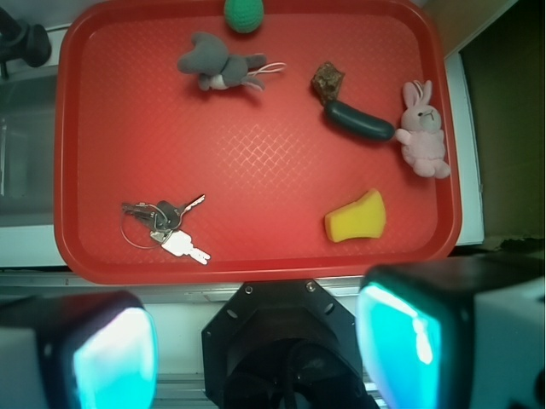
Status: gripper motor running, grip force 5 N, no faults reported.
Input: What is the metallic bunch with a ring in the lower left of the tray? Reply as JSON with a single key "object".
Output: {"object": "keys"}
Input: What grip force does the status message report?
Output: 5 N
Input: Check whether the distance from the camera to the spot at pixel [327, 108] is below 0.4 m.
Output: yes
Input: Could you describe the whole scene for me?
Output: A red tray holds a handful of small items, including a grey plush toy, a pink plush rabbit, a set of keys, a yellow sponge-like block, a green textured ball and a dark green elongated object with a brown end. The view is from above, with parts of a gripper and two bright cyan glowing areas along the bottom edge.
Input: Determine the distance from the pink bunny @ [422, 133] to the spot at pixel [178, 130]. Measure in metres. Digits only.
Output: 0.245
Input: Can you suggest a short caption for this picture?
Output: Small toys and household odds and ends scattered on a red tray beneath a robotic gripper.
Input: distance from camera to the spot at pixel [168, 219]? Measure in metres. Digits only.
Output: 0.281
Input: Find the distance between the pink bunny @ [422, 133] and the camera. Measure in metres. Digits only.
Output: 0.269
